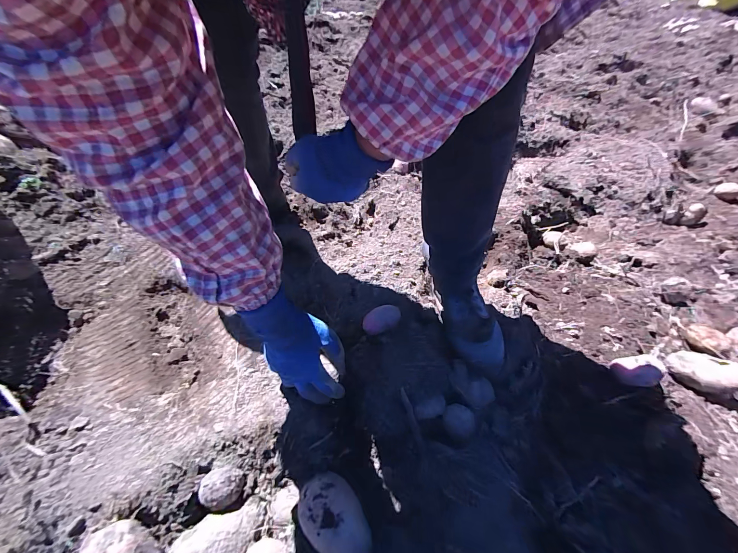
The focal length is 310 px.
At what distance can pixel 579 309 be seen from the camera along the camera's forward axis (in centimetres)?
65.1

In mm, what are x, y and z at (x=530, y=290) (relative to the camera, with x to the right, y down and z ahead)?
(351, 31, 680)

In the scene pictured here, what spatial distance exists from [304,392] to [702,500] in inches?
22.17

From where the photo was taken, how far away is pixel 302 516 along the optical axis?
1.192ft

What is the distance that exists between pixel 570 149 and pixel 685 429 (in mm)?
992

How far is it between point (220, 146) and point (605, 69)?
2454mm

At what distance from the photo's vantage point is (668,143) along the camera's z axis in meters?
1.201

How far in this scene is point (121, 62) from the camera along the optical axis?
0.176m

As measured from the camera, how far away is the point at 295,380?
16.57 inches

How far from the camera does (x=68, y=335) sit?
1.926 feet

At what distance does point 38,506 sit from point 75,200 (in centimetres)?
65.5

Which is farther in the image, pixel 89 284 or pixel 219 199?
pixel 89 284

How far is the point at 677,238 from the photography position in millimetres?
828

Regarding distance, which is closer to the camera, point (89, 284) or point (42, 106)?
point (42, 106)

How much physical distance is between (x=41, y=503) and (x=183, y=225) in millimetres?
394

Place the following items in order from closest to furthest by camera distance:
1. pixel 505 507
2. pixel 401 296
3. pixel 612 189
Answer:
pixel 505 507
pixel 401 296
pixel 612 189

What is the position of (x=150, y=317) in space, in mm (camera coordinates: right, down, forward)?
(-438, 82, 626)

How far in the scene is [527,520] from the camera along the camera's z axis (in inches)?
14.91

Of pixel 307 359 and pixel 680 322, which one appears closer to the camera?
pixel 307 359

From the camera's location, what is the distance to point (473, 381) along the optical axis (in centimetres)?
49.9

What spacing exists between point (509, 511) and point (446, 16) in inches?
20.20

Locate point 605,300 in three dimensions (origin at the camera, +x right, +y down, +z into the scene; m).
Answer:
(0.496, 0.050, 0.655)

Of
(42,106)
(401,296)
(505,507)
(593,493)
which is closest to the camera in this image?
(42,106)
